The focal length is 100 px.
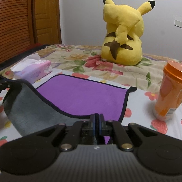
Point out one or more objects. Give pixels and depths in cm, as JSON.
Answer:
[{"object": "towel", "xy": [82, 95], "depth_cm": 29.5}]

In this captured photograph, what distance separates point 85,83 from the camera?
1.141 ft

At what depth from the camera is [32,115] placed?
0.188 m

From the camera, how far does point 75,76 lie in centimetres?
39.3

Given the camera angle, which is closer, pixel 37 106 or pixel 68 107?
pixel 37 106

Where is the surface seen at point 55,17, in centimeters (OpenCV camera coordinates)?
(-65.2, -132.0, 144.5)

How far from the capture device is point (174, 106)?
17.1 centimetres

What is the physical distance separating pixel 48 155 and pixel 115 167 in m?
0.035

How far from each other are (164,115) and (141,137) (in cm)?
19.7

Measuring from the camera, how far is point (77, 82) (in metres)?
0.356

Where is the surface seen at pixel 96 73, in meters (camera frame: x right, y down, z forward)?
(0.026, -0.080, 0.465)

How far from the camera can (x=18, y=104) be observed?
21.2 cm

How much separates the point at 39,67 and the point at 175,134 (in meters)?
0.496

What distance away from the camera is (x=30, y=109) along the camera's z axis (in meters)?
0.201

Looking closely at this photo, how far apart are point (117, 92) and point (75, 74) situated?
18.8 cm

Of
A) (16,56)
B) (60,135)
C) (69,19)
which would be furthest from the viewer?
(69,19)

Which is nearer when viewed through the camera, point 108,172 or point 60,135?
point 108,172

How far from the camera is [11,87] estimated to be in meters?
0.206
